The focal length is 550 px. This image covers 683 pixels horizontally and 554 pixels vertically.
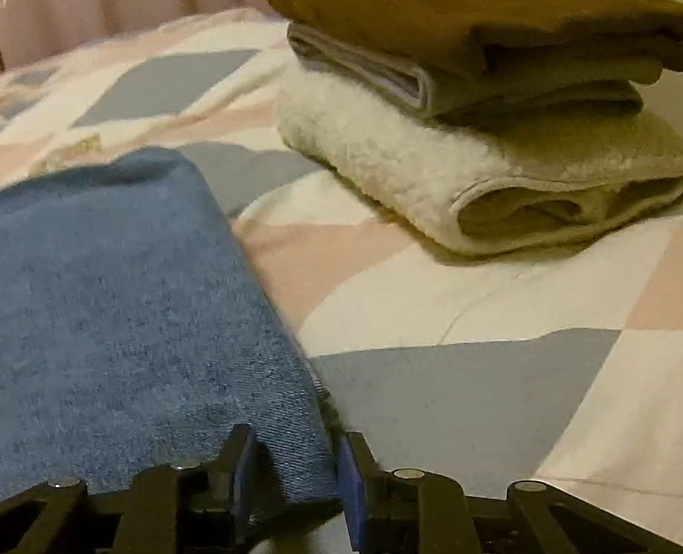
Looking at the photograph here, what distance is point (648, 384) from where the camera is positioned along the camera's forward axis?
6.50 inches

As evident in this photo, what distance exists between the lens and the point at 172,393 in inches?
5.76

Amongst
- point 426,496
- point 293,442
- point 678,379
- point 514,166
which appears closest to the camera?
point 426,496

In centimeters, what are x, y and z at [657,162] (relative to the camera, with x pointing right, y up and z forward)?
(18.2, 6.9, 27.8)

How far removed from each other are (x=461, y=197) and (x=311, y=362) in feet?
0.318

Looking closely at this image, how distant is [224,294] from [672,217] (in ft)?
0.806

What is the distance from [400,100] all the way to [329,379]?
0.563 ft

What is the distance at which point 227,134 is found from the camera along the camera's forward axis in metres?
0.469

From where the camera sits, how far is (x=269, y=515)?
126 millimetres

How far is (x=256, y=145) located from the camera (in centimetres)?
44.0

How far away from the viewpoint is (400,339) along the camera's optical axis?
0.629 ft

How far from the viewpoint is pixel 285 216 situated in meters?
0.321

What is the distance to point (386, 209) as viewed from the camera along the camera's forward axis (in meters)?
0.310

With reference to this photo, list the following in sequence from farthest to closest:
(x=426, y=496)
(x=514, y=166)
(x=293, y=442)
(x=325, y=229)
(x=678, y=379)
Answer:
(x=325, y=229) > (x=514, y=166) > (x=678, y=379) > (x=293, y=442) > (x=426, y=496)

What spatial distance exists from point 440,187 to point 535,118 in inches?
3.07

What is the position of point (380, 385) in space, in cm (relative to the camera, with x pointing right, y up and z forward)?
(1.2, -3.4, 17.1)

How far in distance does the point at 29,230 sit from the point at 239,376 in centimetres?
14.5

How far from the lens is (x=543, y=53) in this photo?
232 mm

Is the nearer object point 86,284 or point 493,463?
point 493,463

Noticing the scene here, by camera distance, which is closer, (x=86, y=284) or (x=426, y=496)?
(x=426, y=496)

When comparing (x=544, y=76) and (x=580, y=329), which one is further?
(x=544, y=76)

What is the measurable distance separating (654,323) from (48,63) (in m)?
1.366

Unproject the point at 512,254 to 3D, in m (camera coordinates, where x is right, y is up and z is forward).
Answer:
(0.080, 0.011, 0.250)
